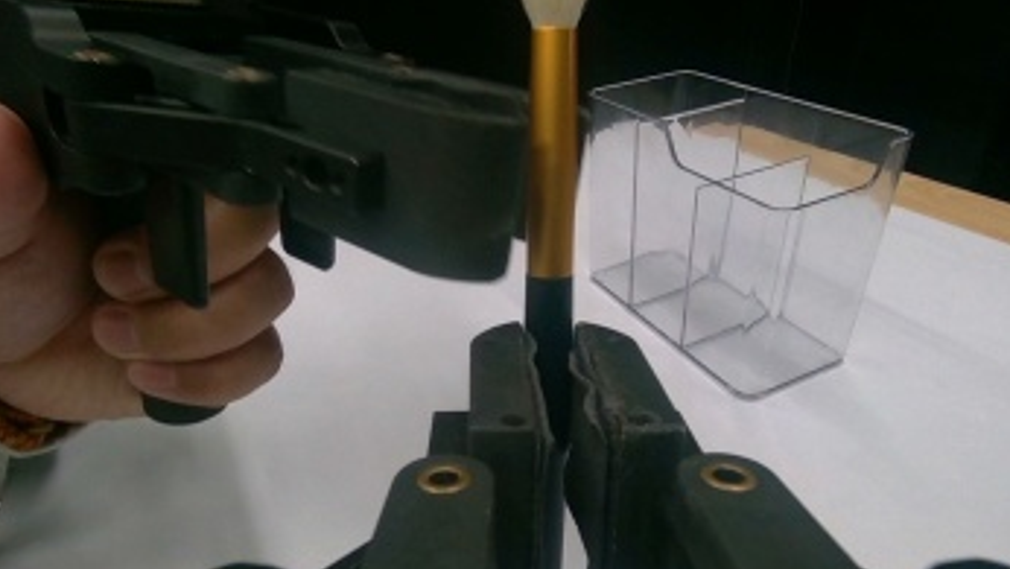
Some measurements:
### How far is the organizer from me, looking through this camera in m?
about 0.249 m

### I'm wondering whether the organizer is less wide than 0.05 m. Yes or no?
no

